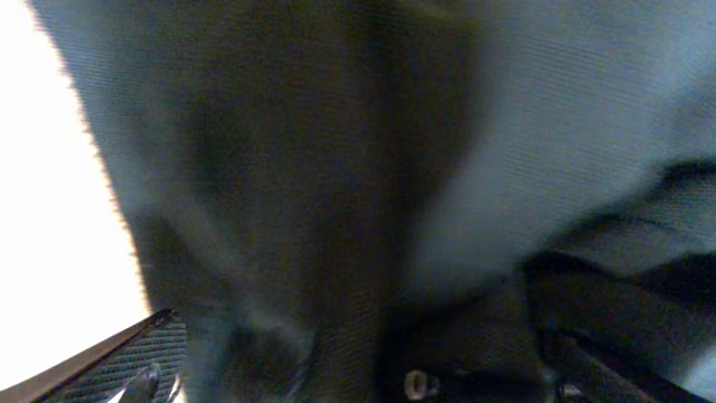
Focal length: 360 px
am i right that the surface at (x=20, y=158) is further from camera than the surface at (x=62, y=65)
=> yes
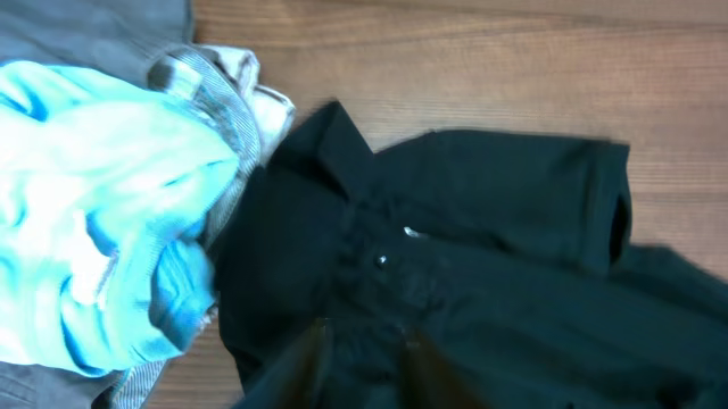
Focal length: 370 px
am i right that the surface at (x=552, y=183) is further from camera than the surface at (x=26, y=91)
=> yes
